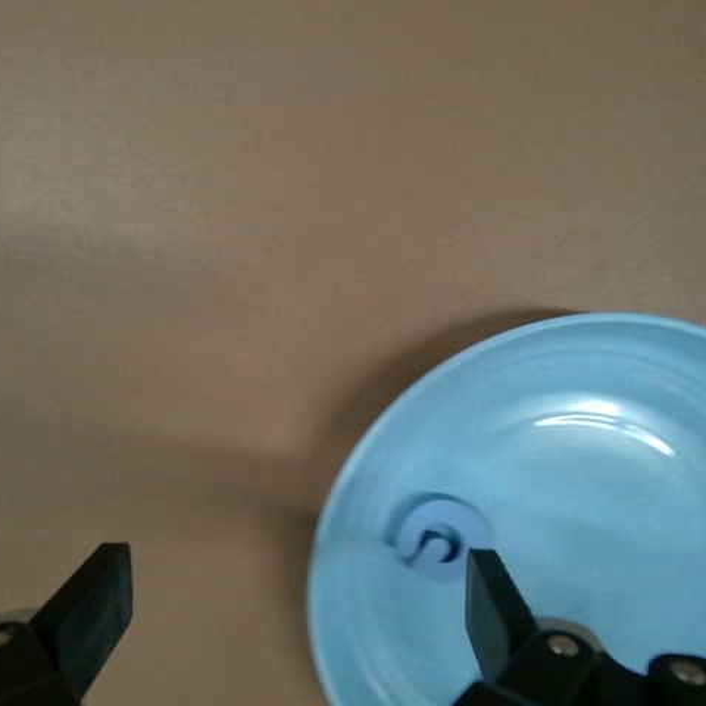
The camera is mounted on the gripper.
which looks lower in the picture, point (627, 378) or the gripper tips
the gripper tips
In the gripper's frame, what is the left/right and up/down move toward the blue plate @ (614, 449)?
right by 114 millimetres and up by 24 millimetres
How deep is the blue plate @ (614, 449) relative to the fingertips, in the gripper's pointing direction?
around 50 millimetres
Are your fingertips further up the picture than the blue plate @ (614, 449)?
no
